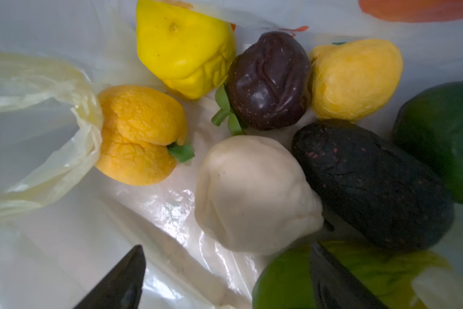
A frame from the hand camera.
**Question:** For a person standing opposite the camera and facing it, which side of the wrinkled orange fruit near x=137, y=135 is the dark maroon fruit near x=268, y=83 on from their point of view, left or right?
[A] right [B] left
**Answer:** B

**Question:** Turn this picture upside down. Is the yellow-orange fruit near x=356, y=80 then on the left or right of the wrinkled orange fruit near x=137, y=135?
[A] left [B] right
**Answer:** A

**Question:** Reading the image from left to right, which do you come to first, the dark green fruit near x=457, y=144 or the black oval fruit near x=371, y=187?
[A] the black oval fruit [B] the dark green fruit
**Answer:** A

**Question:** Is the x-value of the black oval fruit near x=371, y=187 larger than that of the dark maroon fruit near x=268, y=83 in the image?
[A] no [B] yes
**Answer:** B

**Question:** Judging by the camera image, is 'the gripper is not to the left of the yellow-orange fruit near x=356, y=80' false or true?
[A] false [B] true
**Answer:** A

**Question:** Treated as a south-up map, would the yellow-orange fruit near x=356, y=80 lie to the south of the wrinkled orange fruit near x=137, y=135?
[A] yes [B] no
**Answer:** A

